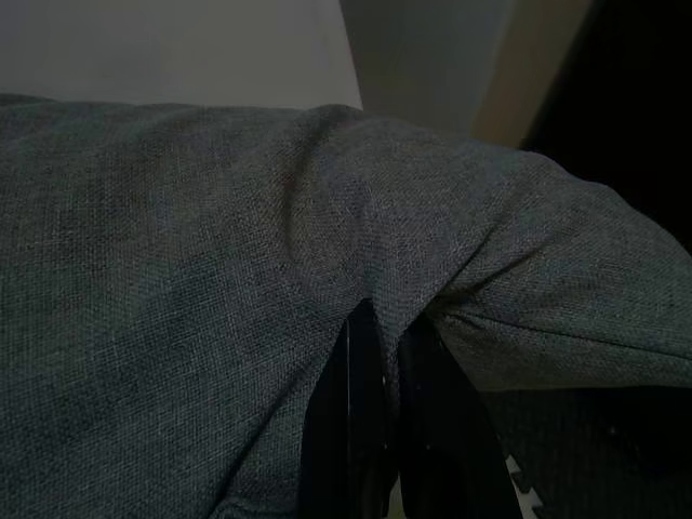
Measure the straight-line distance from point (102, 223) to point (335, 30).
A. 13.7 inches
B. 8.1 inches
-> A
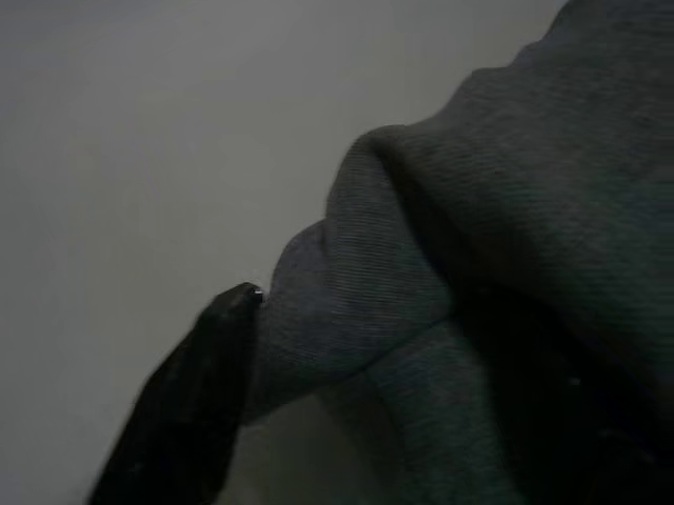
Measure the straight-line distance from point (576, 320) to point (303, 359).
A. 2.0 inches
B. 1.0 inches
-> A
